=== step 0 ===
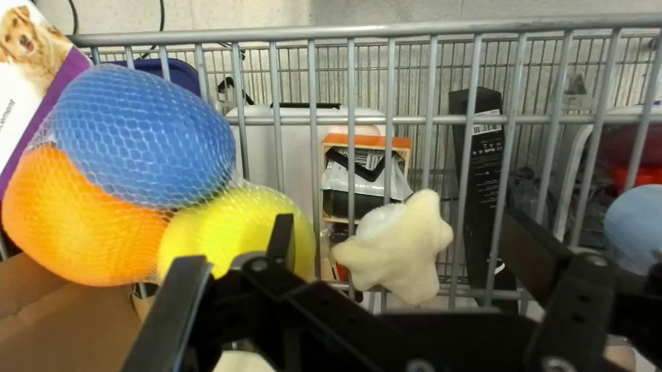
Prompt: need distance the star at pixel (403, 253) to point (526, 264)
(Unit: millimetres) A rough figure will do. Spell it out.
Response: fifty-nine millimetres

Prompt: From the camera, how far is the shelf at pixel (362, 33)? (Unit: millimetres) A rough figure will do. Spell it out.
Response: one hundred eighty-five millimetres

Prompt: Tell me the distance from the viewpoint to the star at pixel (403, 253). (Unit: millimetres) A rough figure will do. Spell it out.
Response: one hundred eighty-seven millimetres

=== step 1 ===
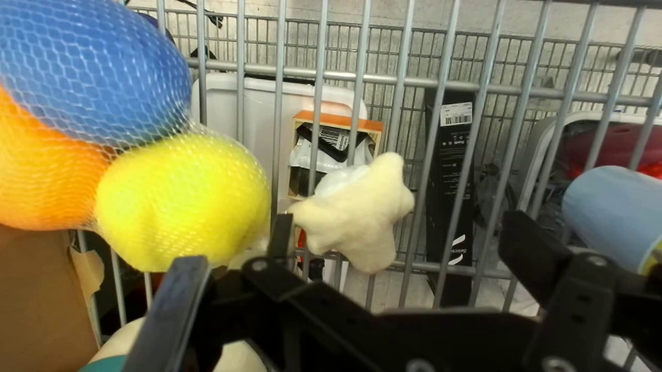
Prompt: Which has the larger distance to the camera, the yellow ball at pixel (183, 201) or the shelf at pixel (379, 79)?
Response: the shelf

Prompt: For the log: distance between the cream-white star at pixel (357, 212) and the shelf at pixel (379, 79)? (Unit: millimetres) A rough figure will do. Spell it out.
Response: sixty-eight millimetres

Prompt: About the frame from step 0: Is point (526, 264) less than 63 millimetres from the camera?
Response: no

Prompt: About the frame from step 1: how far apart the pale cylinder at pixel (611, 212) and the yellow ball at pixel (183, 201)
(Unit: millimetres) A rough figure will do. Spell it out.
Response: one hundred eighty-three millimetres

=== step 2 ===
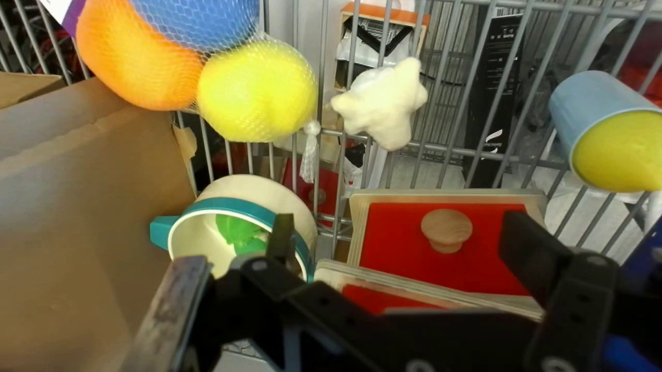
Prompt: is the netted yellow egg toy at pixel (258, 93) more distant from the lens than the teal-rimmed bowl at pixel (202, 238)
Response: no

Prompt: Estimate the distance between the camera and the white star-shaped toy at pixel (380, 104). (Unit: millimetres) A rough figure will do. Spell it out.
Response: two hundred forty millimetres

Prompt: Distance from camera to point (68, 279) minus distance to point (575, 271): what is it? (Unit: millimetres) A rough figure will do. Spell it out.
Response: one hundred seventy-nine millimetres

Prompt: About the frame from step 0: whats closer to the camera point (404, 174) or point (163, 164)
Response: point (163, 164)

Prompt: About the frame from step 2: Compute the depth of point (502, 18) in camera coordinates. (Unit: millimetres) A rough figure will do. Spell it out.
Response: six hundred thirty-seven millimetres

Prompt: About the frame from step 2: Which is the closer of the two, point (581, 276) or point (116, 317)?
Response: point (581, 276)

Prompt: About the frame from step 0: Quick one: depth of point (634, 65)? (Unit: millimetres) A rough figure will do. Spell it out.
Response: seven hundred seventy-three millimetres

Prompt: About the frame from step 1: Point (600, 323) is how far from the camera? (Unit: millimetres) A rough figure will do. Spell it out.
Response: eighty-three millimetres

